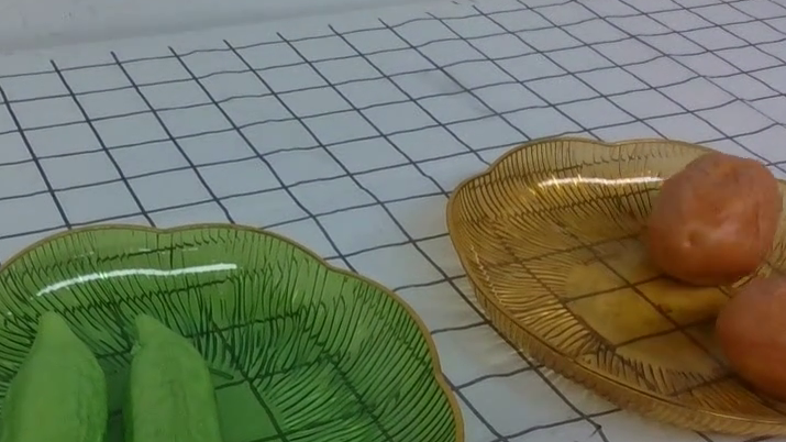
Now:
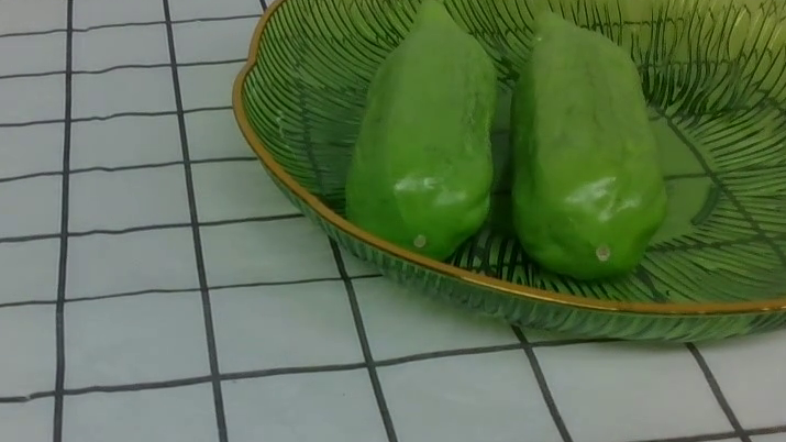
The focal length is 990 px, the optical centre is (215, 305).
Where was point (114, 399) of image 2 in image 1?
out of view
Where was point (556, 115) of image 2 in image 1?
[148, 439]
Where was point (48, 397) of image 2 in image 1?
out of view
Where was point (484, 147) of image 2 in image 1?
out of view
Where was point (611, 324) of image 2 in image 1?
out of view
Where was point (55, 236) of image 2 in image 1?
out of view
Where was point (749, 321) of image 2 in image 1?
out of view
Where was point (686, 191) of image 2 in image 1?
out of view
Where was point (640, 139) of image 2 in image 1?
out of view
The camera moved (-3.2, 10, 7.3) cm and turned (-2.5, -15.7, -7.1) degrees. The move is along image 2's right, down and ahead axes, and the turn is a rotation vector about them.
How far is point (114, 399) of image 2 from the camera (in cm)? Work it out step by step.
Same point in image 1: out of view, so can't triangulate
Depth by eye ≈ 29.7 cm
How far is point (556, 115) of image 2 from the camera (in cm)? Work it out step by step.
Same point in image 1: (148, 439)
Lens distortion: small
Corrected for the turn = (148, 439) rotated by (2.5, 15.7, 7.1) degrees = (408, 405)
Disparity in y = 405 − 115 = 290 px
Pixels from centre = 405 − 305 = 100 px
Depth = (focal length × move down − pixels from centre × move ahead) / disparity = (990 × 10 − 100 × 7.3) / 290 = (9900 − 730) / 290 = 9170 / 290 = 31.6 cm
